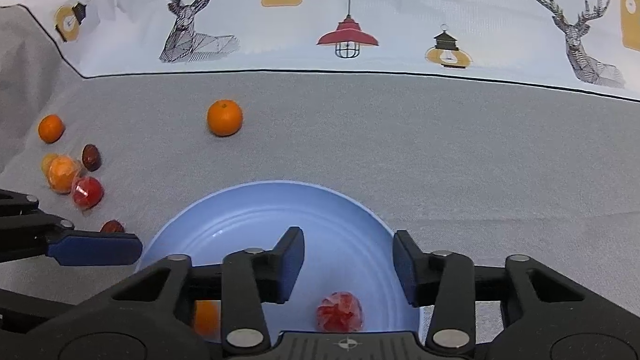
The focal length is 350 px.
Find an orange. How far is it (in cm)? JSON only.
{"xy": [223, 114], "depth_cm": 33.6}
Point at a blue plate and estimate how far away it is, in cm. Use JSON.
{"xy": [348, 243], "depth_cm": 25.4}
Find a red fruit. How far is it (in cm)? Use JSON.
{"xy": [340, 311], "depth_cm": 19.8}
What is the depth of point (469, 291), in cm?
7.4
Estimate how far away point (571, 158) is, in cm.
33.2
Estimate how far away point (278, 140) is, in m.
0.342
